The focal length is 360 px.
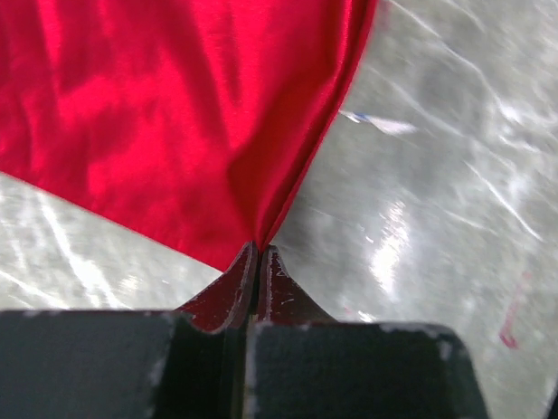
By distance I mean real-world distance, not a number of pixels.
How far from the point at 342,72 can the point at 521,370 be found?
176 millimetres

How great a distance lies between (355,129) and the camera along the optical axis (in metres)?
0.17

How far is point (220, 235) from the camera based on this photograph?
0.19 metres

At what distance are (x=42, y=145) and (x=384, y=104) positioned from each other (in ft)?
0.59

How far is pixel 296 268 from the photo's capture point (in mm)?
187

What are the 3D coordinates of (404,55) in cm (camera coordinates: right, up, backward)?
(5.9, 7.3, -16.6)

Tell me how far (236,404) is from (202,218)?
12.7cm

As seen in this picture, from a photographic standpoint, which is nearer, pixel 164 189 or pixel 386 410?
pixel 386 410

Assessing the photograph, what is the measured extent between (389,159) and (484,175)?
0.150 feet

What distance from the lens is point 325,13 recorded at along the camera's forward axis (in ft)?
0.54

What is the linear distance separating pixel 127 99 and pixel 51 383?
17.7 centimetres

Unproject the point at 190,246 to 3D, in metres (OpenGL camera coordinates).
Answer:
(-0.048, -0.020, -0.190)

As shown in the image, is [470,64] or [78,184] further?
[78,184]

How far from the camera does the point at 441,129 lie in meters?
0.17

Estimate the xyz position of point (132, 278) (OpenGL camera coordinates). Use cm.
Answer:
(-8.3, -3.9, -19.9)

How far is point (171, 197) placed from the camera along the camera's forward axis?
7.35 inches

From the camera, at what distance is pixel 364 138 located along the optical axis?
174mm

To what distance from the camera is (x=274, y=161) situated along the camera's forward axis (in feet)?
0.58

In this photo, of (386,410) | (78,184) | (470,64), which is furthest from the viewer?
(78,184)

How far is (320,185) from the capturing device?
179mm

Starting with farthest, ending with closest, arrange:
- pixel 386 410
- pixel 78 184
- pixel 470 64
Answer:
1. pixel 78 184
2. pixel 470 64
3. pixel 386 410

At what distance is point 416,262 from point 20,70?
22.9 cm

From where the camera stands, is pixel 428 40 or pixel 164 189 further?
pixel 164 189
